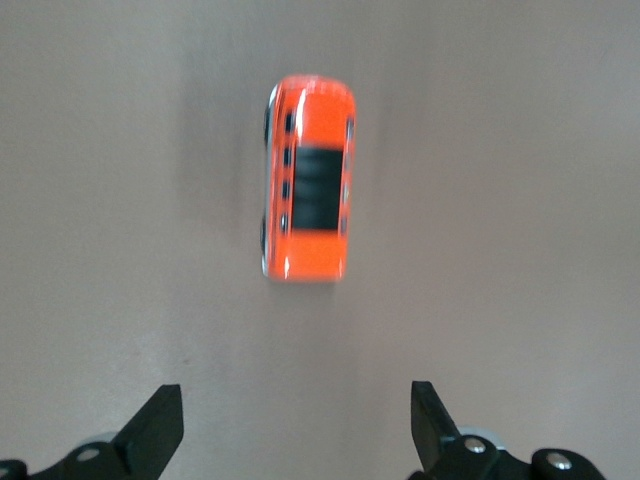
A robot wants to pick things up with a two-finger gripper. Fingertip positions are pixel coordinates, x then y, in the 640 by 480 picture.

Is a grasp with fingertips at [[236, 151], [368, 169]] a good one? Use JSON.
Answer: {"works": true}

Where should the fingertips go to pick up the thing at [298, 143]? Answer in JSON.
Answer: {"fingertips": [[248, 179], [354, 188]]}

